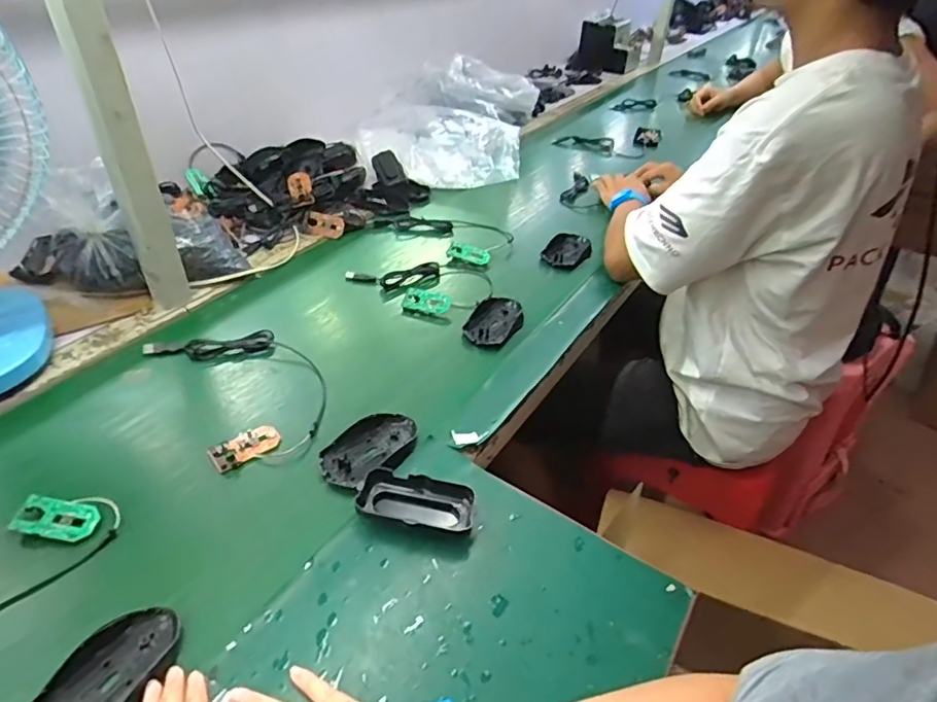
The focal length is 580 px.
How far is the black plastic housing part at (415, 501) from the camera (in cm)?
55.1
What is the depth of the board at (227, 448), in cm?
68.4
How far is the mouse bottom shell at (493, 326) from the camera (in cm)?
80.4
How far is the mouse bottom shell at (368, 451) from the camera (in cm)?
61.5
